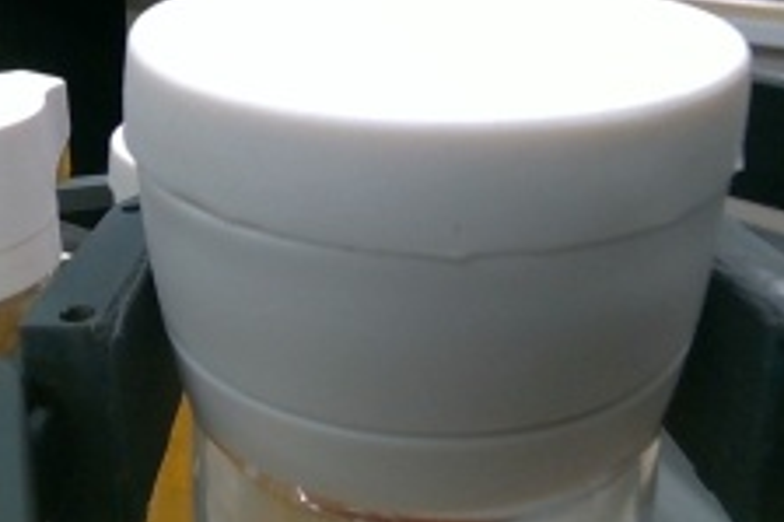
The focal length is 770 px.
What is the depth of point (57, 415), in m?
0.07
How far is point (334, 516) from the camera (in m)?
0.07
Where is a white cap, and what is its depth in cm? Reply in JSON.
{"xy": [432, 145], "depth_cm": 5.4}
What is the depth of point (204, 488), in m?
0.08
